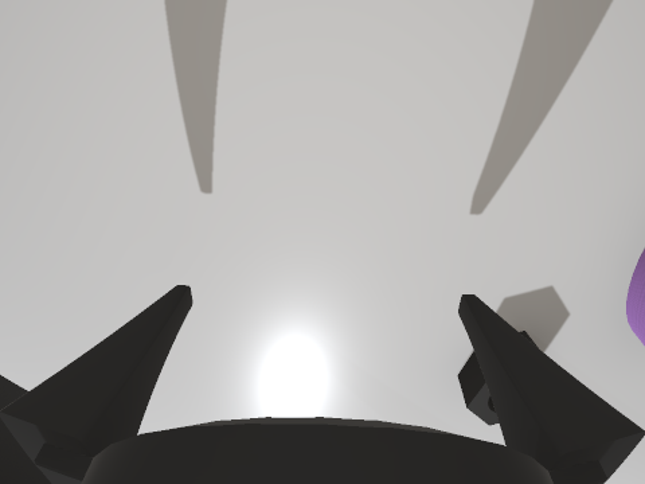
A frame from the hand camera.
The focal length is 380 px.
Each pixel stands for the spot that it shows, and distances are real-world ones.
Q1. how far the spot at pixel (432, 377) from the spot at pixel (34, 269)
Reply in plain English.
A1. Going straight from the spot at pixel (432, 377) to the spot at pixel (34, 269) covers 202 mm.

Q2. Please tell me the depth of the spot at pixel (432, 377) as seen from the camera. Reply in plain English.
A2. The camera is separated from the spot at pixel (432, 377) by 167 mm.

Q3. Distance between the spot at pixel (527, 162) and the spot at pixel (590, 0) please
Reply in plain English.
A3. From the spot at pixel (527, 162) to the spot at pixel (590, 0) it is 65 mm.

